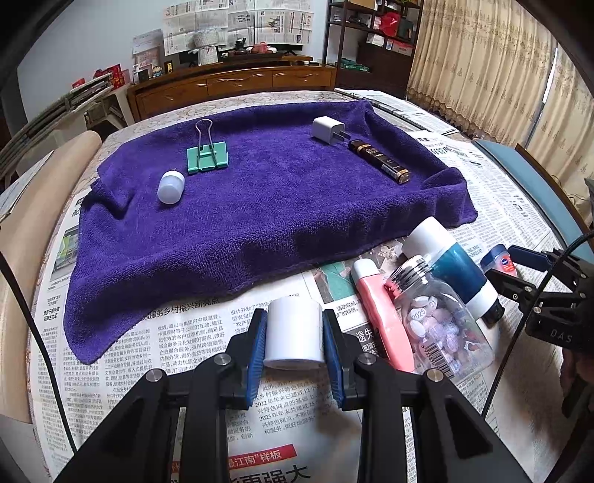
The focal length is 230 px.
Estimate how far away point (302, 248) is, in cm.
13.1
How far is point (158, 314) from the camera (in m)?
0.12
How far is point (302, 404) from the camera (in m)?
0.10
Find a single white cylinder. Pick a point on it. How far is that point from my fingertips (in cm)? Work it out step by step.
Where the fingertips would meet: pixel (292, 318), depth ≈ 13.1 cm
Single white cylinder: pixel (294, 333), depth ≈ 9.6 cm
Forward = object depth - fingertip depth = 9.6 - 13.1 = -3.5 cm
Right of the fingertips ≈ 0.1 cm
Down from the fingertips ≈ -0.2 cm
Distance = √(forward² + right² + down²) = √((-3.5)² + 0.1² + (-0.2)²) = 3.5 cm
